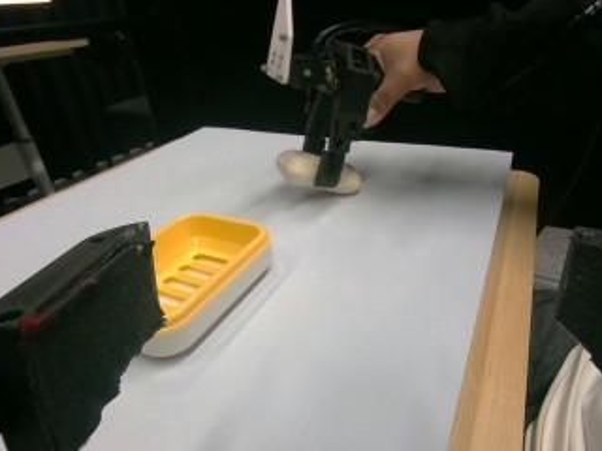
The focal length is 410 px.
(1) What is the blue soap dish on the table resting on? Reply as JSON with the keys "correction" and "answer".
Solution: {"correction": "The soap dish is yellow and white, not blue.", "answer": "It is resting on the pale tabletop."}
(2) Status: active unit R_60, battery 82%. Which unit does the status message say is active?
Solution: R_60
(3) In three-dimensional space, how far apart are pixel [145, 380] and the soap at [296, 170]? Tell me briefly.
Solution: About 23.9 cm, straight-line.
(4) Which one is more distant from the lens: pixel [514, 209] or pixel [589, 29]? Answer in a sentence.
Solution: Pixel [514, 209] is further away.
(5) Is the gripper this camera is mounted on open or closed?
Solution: It is open, with its two jaws far apart at the left and right edges.
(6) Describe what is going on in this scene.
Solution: A pale tabletop with a wooden edge stands in front of a dark background. A person's hand is at a black gripper that holds a smooth, cream-coloured oval object near the far side of the table. Closer to the camera there is an empty dish with slots in its base, between the dark jaws of another gripper.
